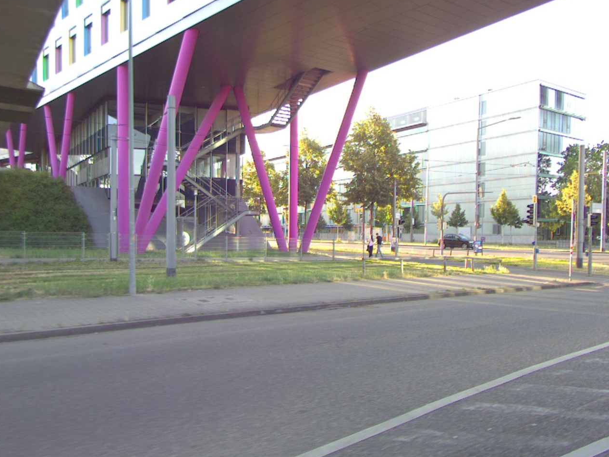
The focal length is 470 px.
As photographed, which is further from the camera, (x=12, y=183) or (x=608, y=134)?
(x=608, y=134)

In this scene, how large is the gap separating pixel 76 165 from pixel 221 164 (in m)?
14.4

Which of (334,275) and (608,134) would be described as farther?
(608,134)

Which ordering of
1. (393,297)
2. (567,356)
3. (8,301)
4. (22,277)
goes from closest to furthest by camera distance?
(567,356)
(8,301)
(393,297)
(22,277)

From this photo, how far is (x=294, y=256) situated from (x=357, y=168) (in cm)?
1955

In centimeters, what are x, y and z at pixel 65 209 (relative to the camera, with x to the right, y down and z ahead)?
(-1739, -138, 3274)

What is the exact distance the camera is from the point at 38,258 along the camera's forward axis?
20636 mm

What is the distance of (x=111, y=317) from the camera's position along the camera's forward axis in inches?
335

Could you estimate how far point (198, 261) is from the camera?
24436 mm

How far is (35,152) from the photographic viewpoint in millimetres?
62800

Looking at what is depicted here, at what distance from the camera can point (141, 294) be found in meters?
11.3

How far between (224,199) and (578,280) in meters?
27.4

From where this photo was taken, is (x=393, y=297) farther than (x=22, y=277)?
No

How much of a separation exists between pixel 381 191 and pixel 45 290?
36.4m

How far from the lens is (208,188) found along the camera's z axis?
39.8 meters

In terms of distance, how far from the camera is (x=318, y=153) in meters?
54.9

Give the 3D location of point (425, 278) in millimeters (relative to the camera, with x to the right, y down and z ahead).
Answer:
(4264, 1755, 17484)

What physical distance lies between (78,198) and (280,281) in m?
26.7

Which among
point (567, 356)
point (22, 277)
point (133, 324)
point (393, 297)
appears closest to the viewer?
point (567, 356)

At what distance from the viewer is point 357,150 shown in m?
49.0

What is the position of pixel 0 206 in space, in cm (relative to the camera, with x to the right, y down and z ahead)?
(-2111, -148, 3082)

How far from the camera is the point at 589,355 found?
6.78m

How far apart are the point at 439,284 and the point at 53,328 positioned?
1217 cm
